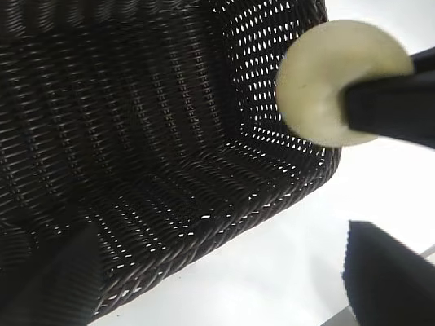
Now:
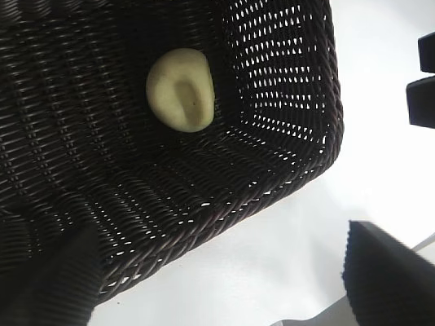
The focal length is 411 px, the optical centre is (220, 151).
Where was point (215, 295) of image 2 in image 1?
[215, 308]
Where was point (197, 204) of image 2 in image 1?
[197, 216]
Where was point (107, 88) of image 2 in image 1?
[109, 101]
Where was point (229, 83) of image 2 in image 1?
[229, 96]
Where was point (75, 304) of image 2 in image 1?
on the gripper
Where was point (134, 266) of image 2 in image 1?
[134, 279]
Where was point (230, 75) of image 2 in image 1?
[230, 88]
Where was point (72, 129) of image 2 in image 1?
[74, 142]
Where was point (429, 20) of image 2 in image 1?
[427, 34]
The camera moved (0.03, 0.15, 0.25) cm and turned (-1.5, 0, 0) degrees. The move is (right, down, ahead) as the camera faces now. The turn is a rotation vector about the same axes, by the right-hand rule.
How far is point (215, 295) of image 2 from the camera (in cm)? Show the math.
Same point in image 1: (215, 308)
Lens distortion: small
Corrected for the turn = (215, 308) rotated by (1.5, 0, 0) degrees = (215, 296)
Shift in y = 296 - 295 = 1 px, too small to triangulate
Depth by eye ≈ 40.3 cm
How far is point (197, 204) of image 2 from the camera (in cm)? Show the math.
Same point in image 1: (197, 216)
Lens distortion: small
Corrected for the turn = (197, 216) rotated by (1.5, 0, 0) degrees = (197, 205)
Shift in y = 205 - 204 = 1 px, too small to triangulate
Depth by eye ≈ 25.2 cm
